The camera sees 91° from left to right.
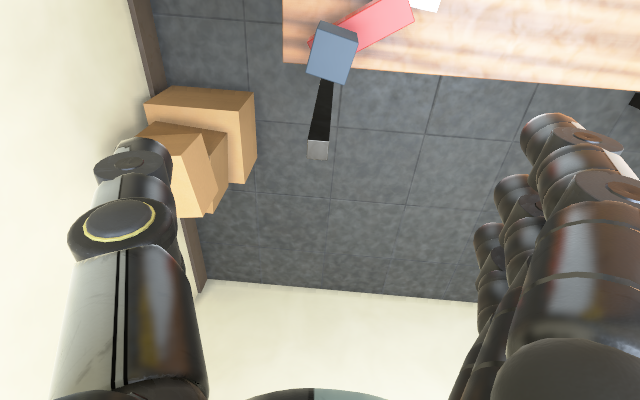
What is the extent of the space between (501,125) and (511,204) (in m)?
1.50

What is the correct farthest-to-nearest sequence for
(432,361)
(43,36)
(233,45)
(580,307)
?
1. (432,361)
2. (233,45)
3. (43,36)
4. (580,307)

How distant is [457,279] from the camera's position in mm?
1981

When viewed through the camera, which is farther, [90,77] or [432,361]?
[432,361]

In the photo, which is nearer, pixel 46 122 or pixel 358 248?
pixel 46 122

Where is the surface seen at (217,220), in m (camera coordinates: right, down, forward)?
(-0.587, 0.117, 1.820)

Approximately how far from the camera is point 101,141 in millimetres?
1045

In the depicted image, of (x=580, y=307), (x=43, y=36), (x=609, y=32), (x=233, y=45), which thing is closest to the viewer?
(x=580, y=307)

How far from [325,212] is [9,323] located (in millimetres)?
1268

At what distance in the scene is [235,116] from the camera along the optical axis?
3.919ft

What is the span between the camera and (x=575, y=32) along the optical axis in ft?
1.68

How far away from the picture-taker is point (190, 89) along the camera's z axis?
1.36 metres

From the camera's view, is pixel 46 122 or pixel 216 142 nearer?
pixel 46 122

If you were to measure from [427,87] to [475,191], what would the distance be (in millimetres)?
611

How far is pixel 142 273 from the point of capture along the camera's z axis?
82 mm

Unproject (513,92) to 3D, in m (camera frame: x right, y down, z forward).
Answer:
(0.807, -0.448, 1.326)

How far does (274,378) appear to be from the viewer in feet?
5.32

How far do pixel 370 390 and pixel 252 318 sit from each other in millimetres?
762

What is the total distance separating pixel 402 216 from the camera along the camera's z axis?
5.666ft

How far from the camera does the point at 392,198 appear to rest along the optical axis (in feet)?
5.46

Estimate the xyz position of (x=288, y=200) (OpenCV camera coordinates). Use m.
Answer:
(-0.169, 0.003, 1.710)

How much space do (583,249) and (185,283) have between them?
96 mm

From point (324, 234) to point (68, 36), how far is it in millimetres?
1362
